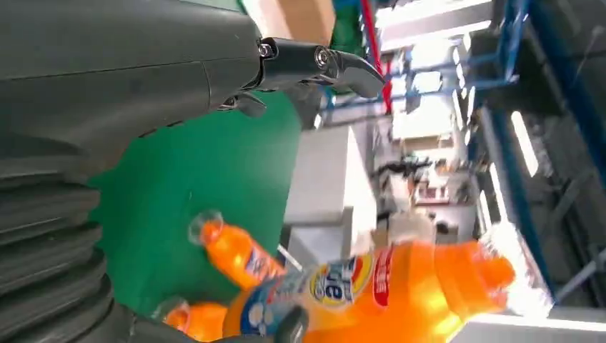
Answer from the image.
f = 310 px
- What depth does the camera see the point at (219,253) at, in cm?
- 50 centimeters
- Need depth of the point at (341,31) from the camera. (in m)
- 2.53 meters
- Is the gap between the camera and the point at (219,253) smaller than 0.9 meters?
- yes
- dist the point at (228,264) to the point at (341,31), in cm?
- 246 centimeters
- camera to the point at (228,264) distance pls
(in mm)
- 505 millimeters
